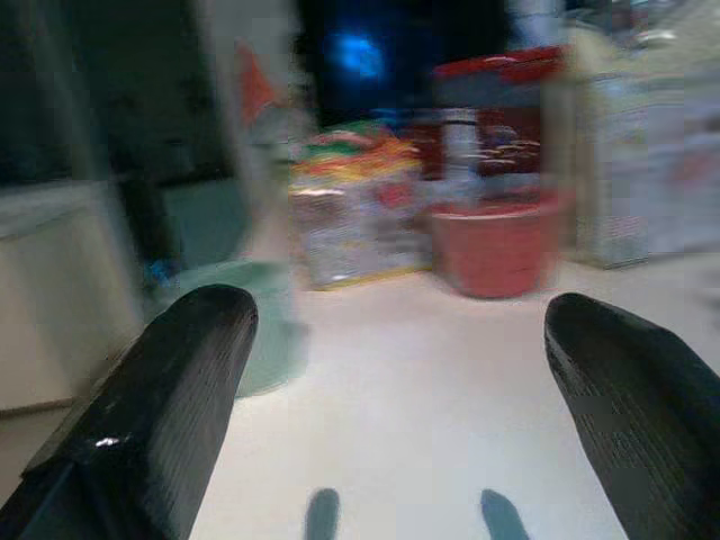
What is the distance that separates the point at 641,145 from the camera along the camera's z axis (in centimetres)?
39.6

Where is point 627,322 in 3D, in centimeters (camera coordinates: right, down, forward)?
(4.5, 0.9, 7.9)

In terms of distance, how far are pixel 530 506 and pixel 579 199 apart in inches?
12.58

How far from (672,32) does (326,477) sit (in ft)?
1.57

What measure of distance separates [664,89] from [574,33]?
9.3 cm

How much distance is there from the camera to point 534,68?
0.49 meters

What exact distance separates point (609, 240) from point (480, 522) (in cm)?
31.3

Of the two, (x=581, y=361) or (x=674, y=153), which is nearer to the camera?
(x=581, y=361)

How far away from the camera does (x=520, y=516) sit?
202 millimetres

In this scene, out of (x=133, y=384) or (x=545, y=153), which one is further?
(x=545, y=153)

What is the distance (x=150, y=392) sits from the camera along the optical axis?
62 millimetres

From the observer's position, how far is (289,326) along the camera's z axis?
1.115 ft

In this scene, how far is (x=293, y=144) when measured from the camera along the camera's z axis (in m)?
0.55

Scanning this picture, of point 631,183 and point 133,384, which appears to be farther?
point 631,183

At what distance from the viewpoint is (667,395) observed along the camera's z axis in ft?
0.21

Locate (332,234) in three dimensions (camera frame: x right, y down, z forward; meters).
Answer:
(-0.035, -0.036, 0.478)

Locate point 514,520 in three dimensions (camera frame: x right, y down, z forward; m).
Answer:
(0.065, 0.110, 0.201)

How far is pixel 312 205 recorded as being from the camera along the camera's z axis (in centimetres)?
46.6

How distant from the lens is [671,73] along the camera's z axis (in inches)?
15.10

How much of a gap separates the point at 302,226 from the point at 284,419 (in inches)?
8.90

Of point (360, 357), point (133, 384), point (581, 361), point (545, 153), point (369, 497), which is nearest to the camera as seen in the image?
point (133, 384)

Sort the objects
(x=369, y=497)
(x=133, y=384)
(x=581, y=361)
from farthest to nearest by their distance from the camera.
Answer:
1. (x=369, y=497)
2. (x=581, y=361)
3. (x=133, y=384)

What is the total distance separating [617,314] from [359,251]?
16.11 inches
